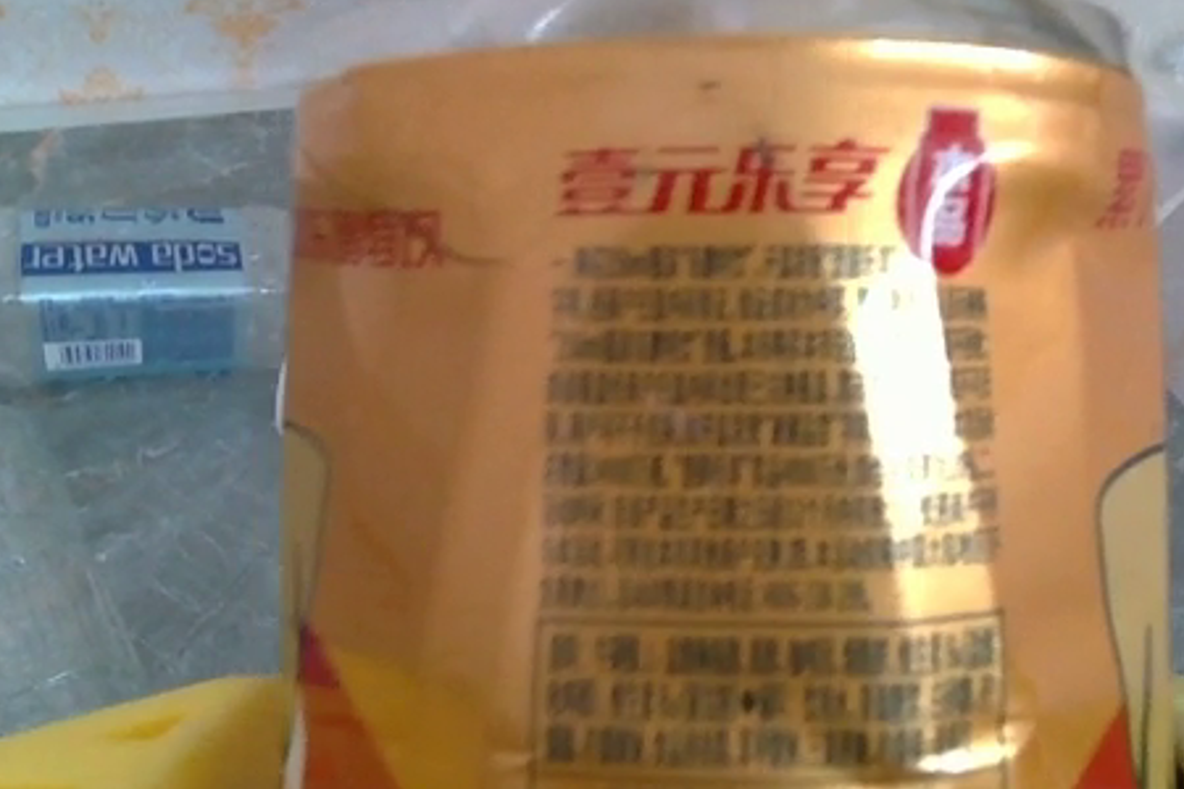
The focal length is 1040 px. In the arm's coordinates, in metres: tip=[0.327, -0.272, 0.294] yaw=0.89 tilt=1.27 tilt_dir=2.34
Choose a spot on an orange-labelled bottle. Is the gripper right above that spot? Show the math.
Orange-labelled bottle: at (732, 498)
Going straight down, the gripper lands at: (679, 727)
Error right in the picture ≈ -0.010 m, ignoring height (the point only appears right of the landing spot because of the viewpoint)
Error up in the picture ≈ -0.005 m, ignoring height (the point only appears above the landing spot because of the viewpoint)
Picture right, in the arm's axes = (cos(yaw), sin(yaw)) = (cos(0.89), sin(0.89)) = (0.629, 0.777)
Picture up, in the arm's axes = (-sin(yaw), cos(yaw)) = (-0.777, 0.629)
Move = error right × picture right + error up × picture up = -0.010 × (0.629, 0.777) + (-0.005) × (-0.777, 0.629) = (-0.002, -0.011) m
Goal = tip + move = (0.327, -0.272) + (-0.002, -0.011) = (0.325, -0.283) m
Length of the move = √((-0.002)² + (-0.011)²) = 0.011 m
Lined up (within 0.02 m)? 0.011 < 0.02, so yes
